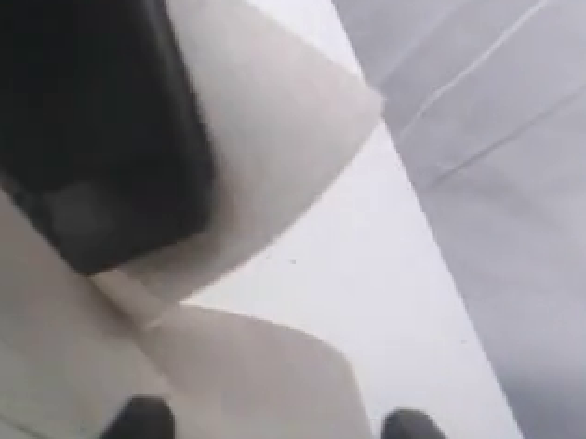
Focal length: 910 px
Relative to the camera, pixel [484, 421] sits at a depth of 44.3cm.
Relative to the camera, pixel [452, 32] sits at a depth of 54.7cm.
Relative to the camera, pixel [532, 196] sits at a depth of 51.5cm.
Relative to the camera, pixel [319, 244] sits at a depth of 42.8cm.
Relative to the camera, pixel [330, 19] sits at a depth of 49.9cm.
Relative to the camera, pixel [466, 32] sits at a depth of 54.0cm.
